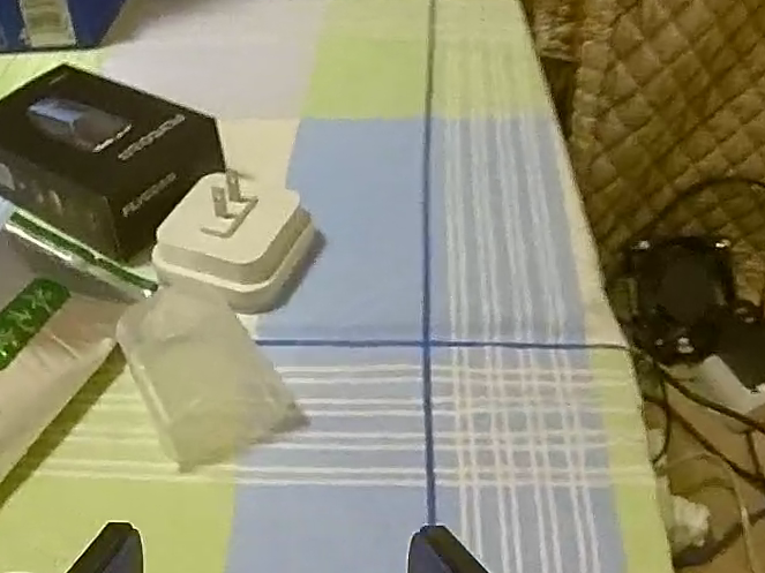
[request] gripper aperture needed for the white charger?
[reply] About 6.6 cm across.
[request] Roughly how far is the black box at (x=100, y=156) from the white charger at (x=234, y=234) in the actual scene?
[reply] About 8.4 cm apart.
